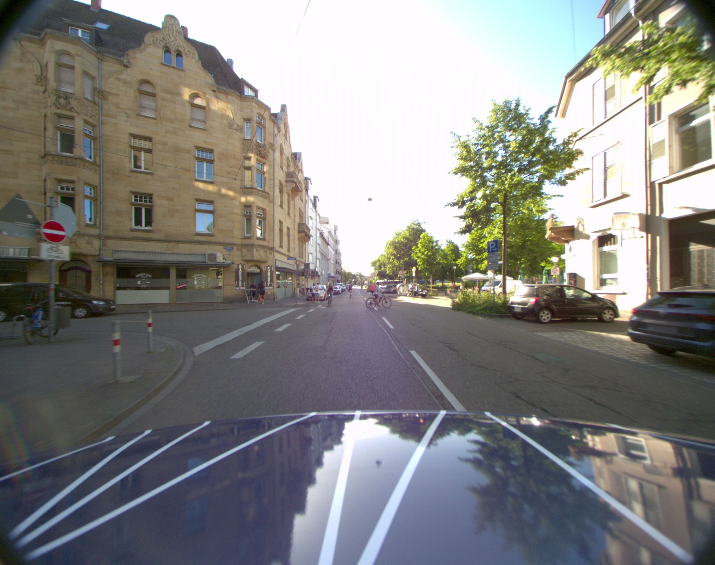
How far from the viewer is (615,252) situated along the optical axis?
40.1 feet

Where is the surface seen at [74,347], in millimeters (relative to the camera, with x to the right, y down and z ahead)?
(-7756, 1690, 6851)

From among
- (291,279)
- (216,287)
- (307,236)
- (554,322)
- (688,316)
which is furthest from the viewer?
(307,236)

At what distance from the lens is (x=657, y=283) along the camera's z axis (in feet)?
34.0

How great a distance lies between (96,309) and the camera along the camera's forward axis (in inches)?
498

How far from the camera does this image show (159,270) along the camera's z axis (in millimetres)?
20895

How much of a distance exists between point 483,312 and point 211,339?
444 inches

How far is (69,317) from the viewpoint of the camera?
13.5 m

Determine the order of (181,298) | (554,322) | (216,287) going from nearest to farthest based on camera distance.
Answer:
(554,322) → (181,298) → (216,287)

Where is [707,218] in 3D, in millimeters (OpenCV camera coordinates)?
(12389, -2378, 8928)

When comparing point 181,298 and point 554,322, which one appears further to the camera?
point 181,298

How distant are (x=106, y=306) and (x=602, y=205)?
25947 mm

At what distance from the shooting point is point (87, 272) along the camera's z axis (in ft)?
52.1

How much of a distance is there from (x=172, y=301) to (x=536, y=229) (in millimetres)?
38821

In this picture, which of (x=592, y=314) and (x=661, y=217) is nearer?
(x=592, y=314)

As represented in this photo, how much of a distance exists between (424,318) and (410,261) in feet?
76.9

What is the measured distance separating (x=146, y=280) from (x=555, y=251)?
42.0m

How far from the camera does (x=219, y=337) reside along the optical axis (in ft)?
26.9

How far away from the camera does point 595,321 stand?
30.2 feet

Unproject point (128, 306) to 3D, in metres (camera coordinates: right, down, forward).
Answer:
(-15.17, 1.37, 16.53)

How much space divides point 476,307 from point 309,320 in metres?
8.80

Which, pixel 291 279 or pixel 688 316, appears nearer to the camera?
pixel 688 316

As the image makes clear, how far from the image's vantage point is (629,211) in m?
11.4
